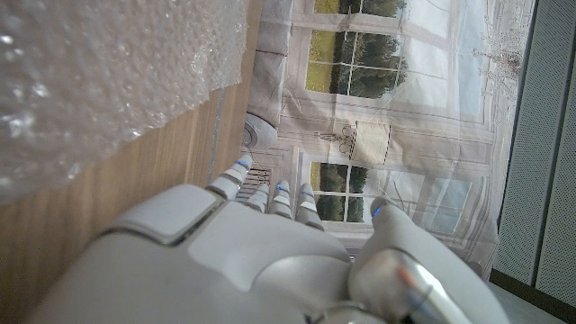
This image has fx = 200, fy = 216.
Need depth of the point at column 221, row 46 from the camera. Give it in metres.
0.233 m
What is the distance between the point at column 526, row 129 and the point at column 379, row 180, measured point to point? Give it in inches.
43.6 in
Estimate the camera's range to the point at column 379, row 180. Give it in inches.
24.9 in
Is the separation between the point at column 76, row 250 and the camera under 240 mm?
yes
